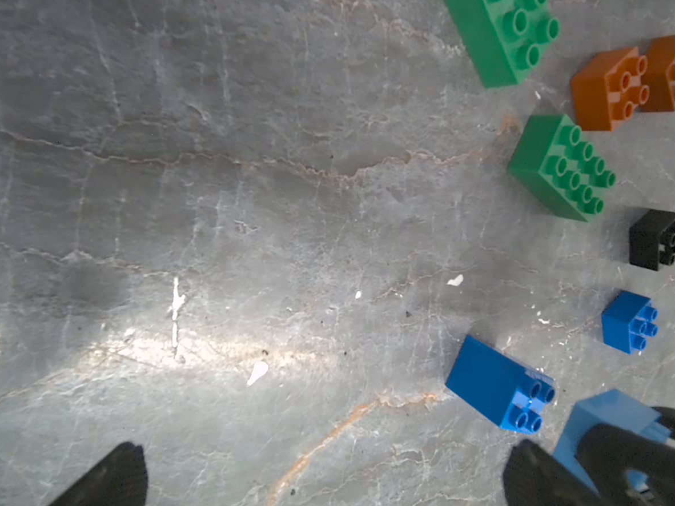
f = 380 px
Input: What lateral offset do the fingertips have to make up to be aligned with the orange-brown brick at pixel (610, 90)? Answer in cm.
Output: right by 15.6
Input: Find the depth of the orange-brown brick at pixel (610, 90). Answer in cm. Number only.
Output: 20.8
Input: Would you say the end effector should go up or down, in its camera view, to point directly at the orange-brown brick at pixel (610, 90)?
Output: up
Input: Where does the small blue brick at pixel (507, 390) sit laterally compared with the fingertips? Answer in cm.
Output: right by 9.5
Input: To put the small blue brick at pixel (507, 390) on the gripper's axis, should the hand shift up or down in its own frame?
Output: down
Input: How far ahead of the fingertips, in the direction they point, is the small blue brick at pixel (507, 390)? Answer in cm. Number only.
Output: 8.1
